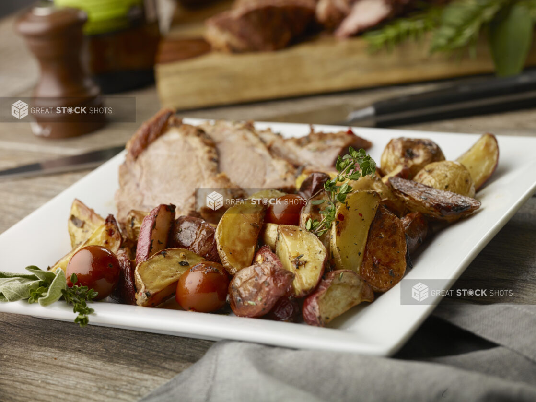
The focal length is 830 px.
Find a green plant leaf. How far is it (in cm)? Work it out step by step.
Pixel: (511, 39)
Edges: (505, 75), (516, 3)
Size in pixels = √((516 - 505)² + (75 - 3)²) = 73 px
Actual size ≈ 7.1 cm
Distance = focal length · actual size / size in pixels = 830 · 7.1 / 73 = 80.7 cm
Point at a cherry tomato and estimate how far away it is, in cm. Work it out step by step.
Pixel: (94, 269)
Edges: (72, 256), (117, 283)
Size in pixels = √((117 - 72)² + (283 - 256)²) = 52 px
Actual size ≈ 3.0 cm
Distance = focal length · actual size / size in pixels = 830 · 3.0 / 52 = 47.9 cm
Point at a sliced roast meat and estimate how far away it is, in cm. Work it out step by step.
Pixel: (168, 170)
Edges: (115, 195), (216, 151)
Size in pixels = √((216 - 115)² + (195 - 151)²) = 110 px
Actual size ≈ 8.1 cm
Distance = focal length · actual size / size in pixels = 830 · 8.1 / 110 = 61.1 cm
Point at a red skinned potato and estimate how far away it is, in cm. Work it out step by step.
Pixel: (384, 251)
Edges: (380, 291), (388, 210)
Size in pixels = √((388 - 380)² + (291 - 210)²) = 81 px
Actual size ≈ 4.6 cm
Distance = focal length · actual size / size in pixels = 830 · 4.6 / 81 = 47.1 cm
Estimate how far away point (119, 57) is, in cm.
93.7
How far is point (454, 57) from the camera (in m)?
0.864
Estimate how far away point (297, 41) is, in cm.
90.5
